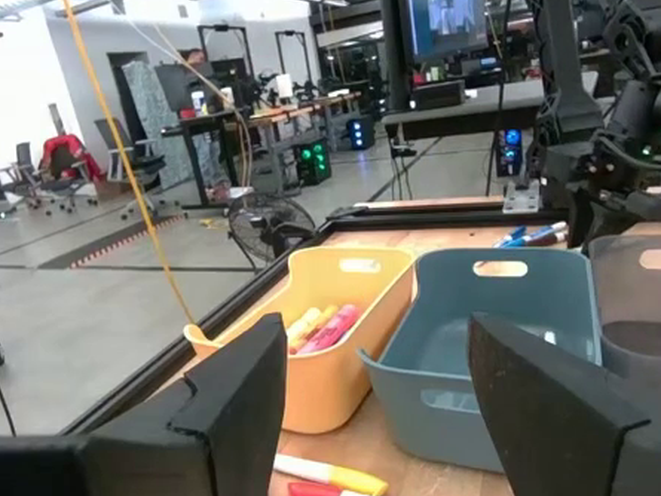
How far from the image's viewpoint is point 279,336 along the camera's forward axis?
9.3 cm

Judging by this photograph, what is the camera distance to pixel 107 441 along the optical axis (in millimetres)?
38

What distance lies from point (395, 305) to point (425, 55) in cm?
87.2

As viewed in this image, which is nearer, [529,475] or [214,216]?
[529,475]

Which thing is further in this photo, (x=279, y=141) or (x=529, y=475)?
(x=279, y=141)

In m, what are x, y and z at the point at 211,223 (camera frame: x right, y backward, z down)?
(-0.934, -3.776, -0.193)

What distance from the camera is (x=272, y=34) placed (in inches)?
192.20

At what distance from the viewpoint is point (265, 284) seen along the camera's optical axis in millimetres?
644

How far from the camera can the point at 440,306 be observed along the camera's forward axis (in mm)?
476

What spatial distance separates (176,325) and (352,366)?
207.0cm

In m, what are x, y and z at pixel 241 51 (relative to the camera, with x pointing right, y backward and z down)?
(-0.875, -4.690, -1.929)

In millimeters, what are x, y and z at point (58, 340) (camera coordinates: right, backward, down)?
(-1323, -2320, 451)

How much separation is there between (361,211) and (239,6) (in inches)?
180.47

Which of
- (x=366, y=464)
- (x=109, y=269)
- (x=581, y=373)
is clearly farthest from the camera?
(x=109, y=269)

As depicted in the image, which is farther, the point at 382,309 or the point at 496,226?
the point at 496,226

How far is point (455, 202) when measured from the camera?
819 millimetres

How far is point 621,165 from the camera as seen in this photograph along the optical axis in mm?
520

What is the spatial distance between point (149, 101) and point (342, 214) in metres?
3.729

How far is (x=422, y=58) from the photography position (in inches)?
43.61

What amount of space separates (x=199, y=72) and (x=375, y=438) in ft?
13.242

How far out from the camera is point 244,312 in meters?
0.599

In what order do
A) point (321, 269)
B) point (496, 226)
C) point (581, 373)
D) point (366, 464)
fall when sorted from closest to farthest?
point (581, 373)
point (366, 464)
point (321, 269)
point (496, 226)

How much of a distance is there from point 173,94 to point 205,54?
0.708m
